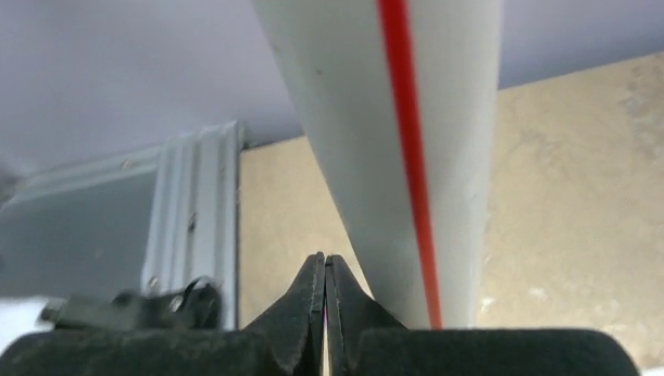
sensor-to-surface at x=26, y=179 distance (centimetres) = 55.1
the surface at x=142, y=223 / the surface at x=643, y=245 distance (centimetres) = 45.1
the surface at x=78, y=218 z-depth (centimetres) = 50.3
farthest of the surface at x=643, y=245 and the surface at x=142, y=223 = surface at x=142, y=223
the surface at x=515, y=178 depth (from camera) (centimetres) = 42.0
3D distance between the surface at x=105, y=373 and the surface at x=515, y=178 (centimetres) = 42.8
